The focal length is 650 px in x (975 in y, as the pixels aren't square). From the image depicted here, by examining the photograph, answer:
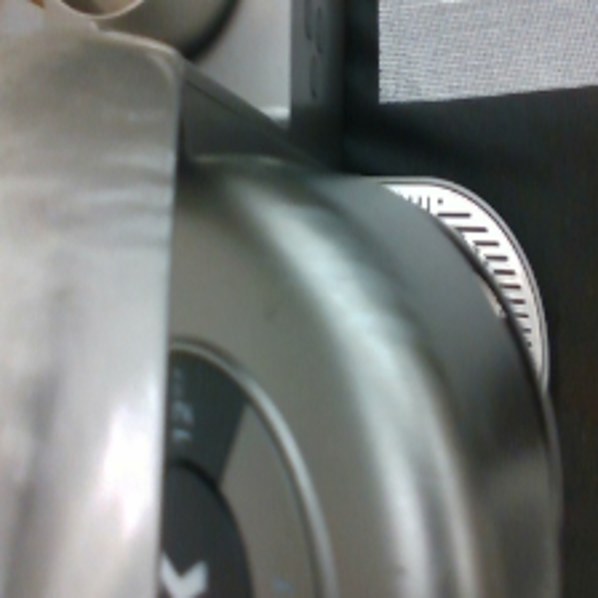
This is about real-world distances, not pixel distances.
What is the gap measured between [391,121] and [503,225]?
89mm

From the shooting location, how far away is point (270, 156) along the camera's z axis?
29.6 cm

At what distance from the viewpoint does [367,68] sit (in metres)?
0.442

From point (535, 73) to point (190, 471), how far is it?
1.104ft

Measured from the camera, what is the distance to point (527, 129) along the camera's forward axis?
0.417 m

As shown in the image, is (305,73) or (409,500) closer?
(409,500)

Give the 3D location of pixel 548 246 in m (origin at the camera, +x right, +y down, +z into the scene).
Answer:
(0.150, -0.022, 0.414)

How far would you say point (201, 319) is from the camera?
0.148 meters

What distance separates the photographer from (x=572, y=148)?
410 millimetres

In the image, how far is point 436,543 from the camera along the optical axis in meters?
0.129

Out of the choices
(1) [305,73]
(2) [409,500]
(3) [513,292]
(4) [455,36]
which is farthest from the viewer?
(4) [455,36]

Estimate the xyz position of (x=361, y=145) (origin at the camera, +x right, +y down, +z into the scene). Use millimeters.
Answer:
(36, -69, 442)

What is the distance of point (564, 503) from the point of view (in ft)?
1.359

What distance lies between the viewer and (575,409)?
0.412 metres

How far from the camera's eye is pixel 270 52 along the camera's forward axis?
32.0 cm

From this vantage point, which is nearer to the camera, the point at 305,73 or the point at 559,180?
the point at 305,73

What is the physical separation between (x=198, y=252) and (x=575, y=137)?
327 millimetres

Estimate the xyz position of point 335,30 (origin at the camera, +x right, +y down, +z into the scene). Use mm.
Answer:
(16, -113, 412)

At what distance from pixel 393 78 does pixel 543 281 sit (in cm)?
13.0

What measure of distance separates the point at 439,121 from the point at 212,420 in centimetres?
31.7

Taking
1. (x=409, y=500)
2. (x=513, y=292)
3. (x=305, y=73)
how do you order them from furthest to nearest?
(x=513, y=292) > (x=305, y=73) > (x=409, y=500)

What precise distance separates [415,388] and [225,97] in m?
0.141

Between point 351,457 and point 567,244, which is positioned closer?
point 351,457
